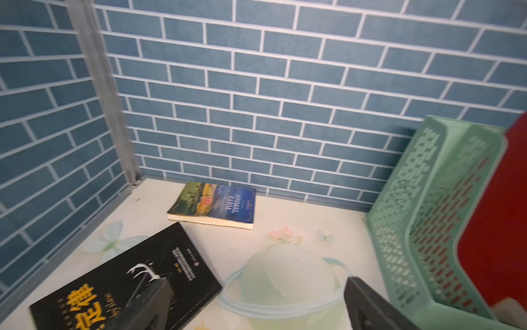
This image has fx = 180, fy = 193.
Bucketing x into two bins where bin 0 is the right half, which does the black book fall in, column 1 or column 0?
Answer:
Column 1.
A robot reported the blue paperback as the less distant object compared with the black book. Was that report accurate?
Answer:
No.
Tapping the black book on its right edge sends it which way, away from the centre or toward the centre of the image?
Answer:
Away from the centre.
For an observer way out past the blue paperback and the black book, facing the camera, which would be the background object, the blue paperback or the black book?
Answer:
The black book.
